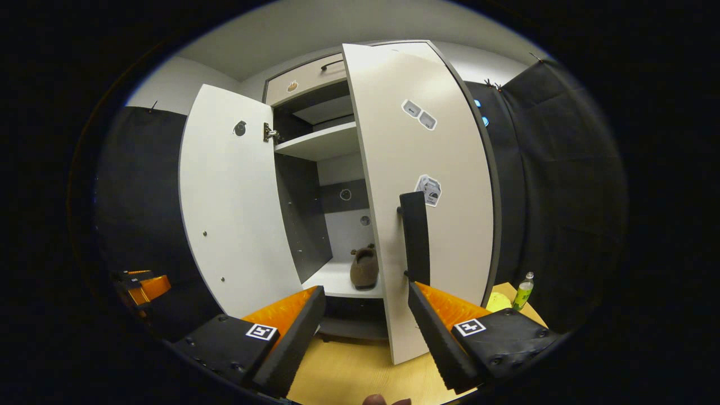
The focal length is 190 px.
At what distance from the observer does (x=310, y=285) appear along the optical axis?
1.529 feet

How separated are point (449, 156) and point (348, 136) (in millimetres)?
274

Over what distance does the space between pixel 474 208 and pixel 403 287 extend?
19.9cm

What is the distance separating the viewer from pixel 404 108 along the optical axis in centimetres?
24.2

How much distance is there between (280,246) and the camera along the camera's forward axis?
1.324ft

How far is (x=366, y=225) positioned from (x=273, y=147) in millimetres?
446

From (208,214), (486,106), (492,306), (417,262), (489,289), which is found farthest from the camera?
(486,106)

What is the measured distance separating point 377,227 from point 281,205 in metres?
0.311

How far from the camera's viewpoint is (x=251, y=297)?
0.890 ft

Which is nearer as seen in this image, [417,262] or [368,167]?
[417,262]

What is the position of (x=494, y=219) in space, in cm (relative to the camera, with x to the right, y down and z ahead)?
(26.6, 2.8, 28.9)

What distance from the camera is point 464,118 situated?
26.9 centimetres

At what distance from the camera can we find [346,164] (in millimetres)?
666

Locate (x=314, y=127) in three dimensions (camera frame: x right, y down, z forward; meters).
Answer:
(-0.186, -0.354, 0.636)

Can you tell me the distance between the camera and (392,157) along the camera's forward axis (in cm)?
23.8

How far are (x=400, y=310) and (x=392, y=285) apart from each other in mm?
65

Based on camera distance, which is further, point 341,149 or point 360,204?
point 360,204

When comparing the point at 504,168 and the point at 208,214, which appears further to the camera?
the point at 504,168

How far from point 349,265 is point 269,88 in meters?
0.710

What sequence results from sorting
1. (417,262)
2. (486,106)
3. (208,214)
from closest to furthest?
(417,262) < (208,214) < (486,106)

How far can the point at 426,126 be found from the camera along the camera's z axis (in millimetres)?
252

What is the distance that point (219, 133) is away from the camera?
0.785 feet

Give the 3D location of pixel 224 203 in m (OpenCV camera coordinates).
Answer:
(-0.251, -0.007, 0.262)
